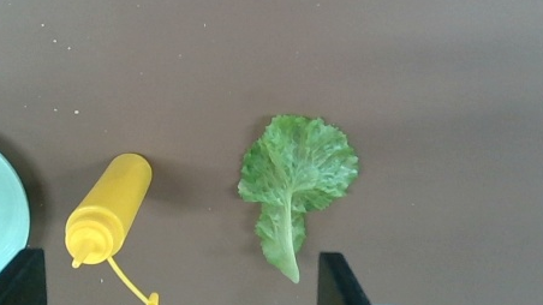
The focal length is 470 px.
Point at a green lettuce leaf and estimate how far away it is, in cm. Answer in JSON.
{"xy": [300, 166], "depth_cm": 47.3}
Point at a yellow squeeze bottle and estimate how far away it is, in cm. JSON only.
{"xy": [100, 222], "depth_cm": 35.3}
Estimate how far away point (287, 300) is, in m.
0.529
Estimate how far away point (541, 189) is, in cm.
48.5
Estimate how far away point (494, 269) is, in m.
0.508
